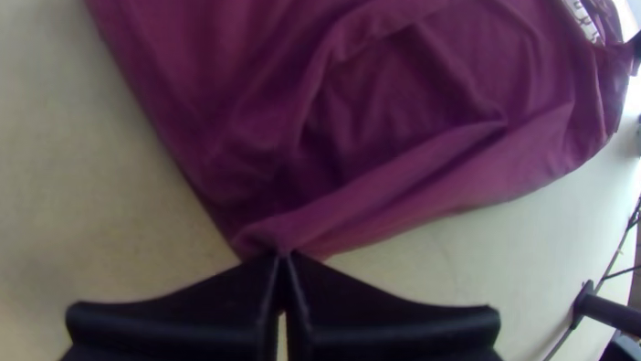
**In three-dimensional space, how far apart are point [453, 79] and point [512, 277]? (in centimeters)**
16.4 centimeters

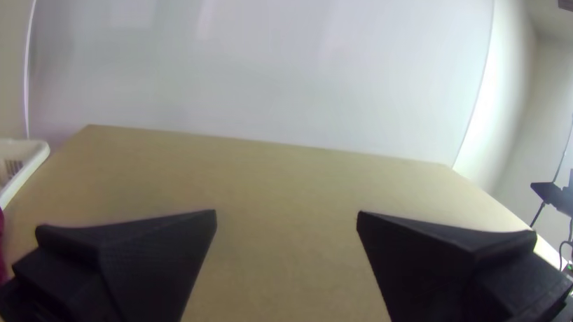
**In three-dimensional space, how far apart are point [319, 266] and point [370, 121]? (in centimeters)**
62.4 centimeters

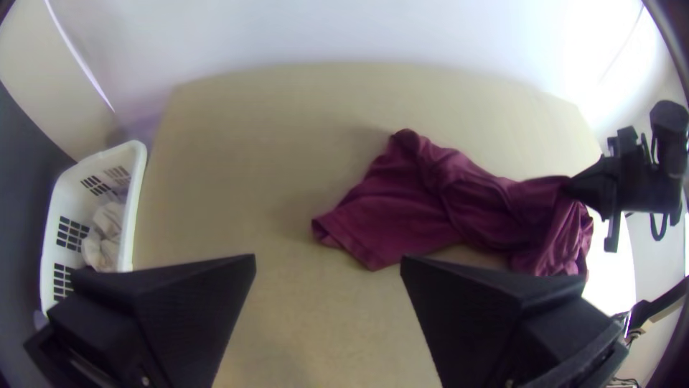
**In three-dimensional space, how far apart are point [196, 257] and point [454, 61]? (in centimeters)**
74.0 centimeters

